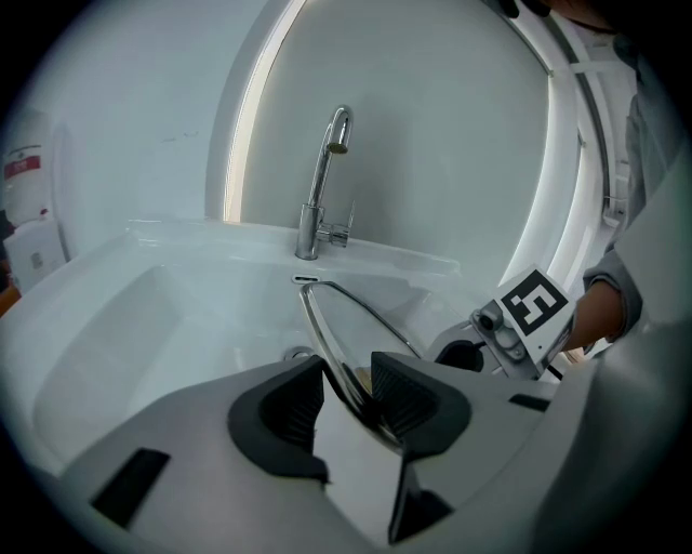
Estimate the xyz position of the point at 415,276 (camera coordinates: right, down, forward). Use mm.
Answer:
(185, 1, 419)

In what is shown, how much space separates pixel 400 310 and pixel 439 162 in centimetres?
54.1

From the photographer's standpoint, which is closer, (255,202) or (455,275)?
(255,202)

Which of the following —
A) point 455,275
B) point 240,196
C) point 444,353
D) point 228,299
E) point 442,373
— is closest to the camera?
point 442,373

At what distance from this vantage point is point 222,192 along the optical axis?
34.7cm

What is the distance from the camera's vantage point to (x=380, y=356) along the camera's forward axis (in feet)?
0.29

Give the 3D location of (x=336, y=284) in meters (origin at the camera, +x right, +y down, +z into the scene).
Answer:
(-0.020, 0.016, 0.323)

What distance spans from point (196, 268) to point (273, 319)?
0.18 meters

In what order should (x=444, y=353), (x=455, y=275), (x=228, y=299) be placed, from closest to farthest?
(x=444, y=353) → (x=228, y=299) → (x=455, y=275)

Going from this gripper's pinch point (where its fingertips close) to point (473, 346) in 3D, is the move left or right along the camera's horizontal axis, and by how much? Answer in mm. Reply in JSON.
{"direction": "right", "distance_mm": 137}

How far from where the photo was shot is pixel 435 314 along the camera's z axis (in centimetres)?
34.4

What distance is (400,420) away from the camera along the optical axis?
65mm

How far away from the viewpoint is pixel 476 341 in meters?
0.15

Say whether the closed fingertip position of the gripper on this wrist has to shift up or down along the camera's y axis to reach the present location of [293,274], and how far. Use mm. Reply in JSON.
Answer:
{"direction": "up", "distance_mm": 57}

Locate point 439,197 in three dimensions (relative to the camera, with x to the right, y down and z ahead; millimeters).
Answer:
(349, -298, 531)

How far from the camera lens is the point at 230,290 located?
27.0 cm

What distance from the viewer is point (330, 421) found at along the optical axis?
0.19 metres

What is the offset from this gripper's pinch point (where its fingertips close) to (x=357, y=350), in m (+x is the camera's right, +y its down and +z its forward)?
(0.012, 0.085, 0.180)

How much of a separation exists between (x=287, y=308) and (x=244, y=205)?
0.36 metres

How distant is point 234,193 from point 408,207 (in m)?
0.57

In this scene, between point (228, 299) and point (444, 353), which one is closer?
point (444, 353)

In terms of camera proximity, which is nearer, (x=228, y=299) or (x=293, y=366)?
(x=293, y=366)

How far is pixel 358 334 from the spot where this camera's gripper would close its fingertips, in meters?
0.21

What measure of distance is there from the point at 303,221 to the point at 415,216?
17.10 inches

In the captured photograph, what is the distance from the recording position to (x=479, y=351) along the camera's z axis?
0.472 feet

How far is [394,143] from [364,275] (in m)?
0.45

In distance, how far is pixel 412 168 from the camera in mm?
470
